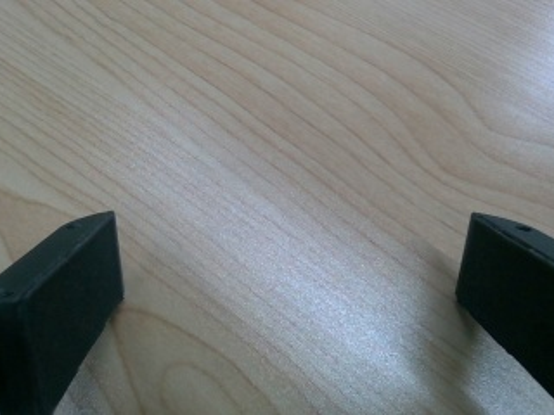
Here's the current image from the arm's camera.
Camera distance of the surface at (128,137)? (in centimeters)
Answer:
around 11.9 cm
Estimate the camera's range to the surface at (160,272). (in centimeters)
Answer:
around 10.1 cm
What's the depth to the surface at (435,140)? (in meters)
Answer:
around 0.124 m
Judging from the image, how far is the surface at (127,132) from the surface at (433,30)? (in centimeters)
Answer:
around 12.2 cm
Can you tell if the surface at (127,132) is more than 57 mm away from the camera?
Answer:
yes
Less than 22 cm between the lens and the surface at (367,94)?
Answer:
yes
